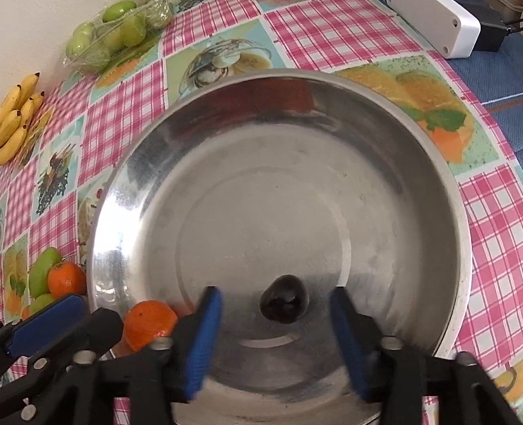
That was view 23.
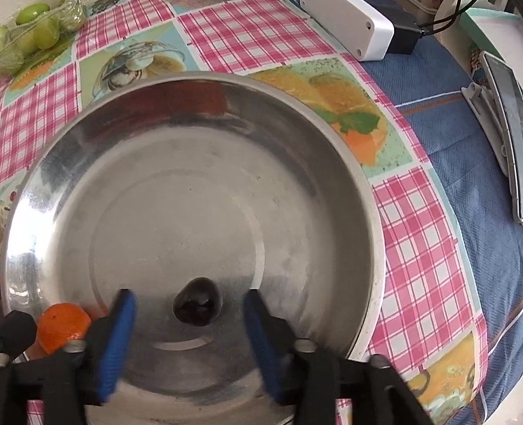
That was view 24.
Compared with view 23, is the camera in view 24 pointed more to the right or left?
Right

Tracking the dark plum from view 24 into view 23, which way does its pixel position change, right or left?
Right

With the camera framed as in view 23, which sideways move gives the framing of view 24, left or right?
Right

